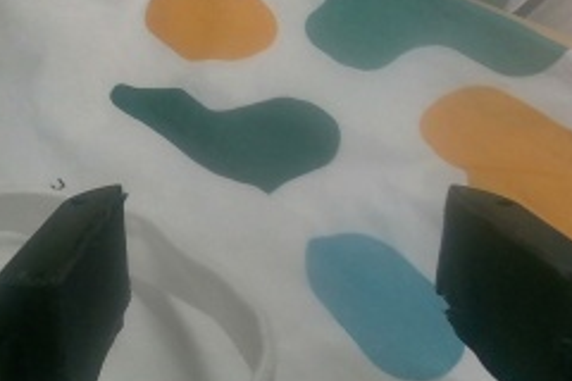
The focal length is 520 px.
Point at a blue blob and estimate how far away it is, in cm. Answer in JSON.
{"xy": [382, 305], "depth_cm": 20.0}
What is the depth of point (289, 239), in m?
0.206
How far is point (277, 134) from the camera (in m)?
0.264
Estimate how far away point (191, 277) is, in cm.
18.3
